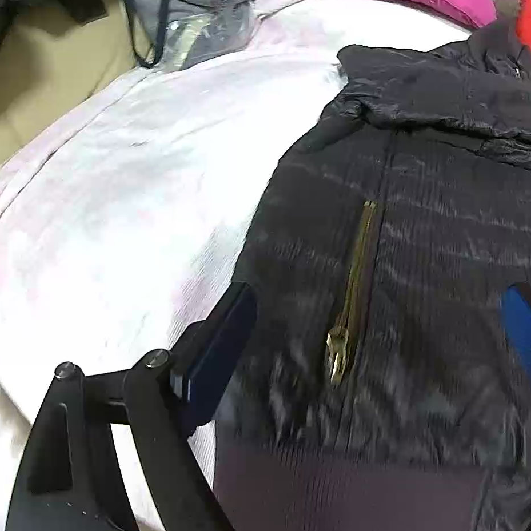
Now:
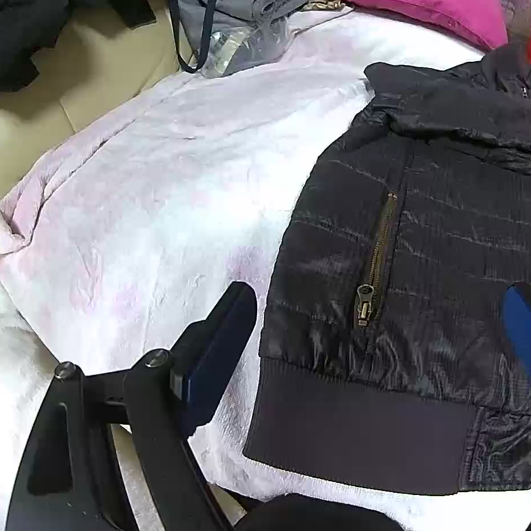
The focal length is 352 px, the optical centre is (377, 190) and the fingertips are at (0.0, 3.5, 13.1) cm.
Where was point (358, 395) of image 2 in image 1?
[335, 470]
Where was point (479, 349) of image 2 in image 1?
[484, 403]
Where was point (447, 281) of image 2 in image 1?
[440, 315]
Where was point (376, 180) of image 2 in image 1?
[349, 186]
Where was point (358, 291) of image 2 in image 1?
[329, 337]
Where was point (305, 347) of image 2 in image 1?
[264, 415]
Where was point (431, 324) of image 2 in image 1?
[423, 375]
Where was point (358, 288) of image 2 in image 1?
[329, 333]
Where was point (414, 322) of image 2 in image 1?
[401, 374]
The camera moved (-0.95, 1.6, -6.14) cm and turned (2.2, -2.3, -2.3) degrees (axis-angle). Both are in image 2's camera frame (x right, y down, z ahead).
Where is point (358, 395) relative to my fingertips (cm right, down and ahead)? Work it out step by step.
Same point in image 1: (335, 470)
Lens distortion: too large to triangulate
Depth by eye ≈ 19.1 cm
Right of the camera ≈ -1.2 cm
Down from the camera ≈ 12.7 cm
From the fingertips = (right, down, depth) - fingertips = (-1.2, 12.7, 19.1) - (0.0, 3.5, 13.1) = (-1.2, 9.2, 6.0) cm
Would closing now pinch that exact spot? no
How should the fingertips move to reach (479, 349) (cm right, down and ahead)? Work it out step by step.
Same point in image 1: (484, 403)
Lens distortion: too large to triangulate
Depth by eye ≈ 21.4 cm
Right of the camera ≈ 6.9 cm
Down from the camera ≈ 10.8 cm
From the fingertips = (right, down, depth) - fingertips = (6.9, 10.8, 21.4) - (0.0, 3.5, 13.1) = (6.9, 7.3, 8.3) cm
Would closing now pinch that exact spot? no
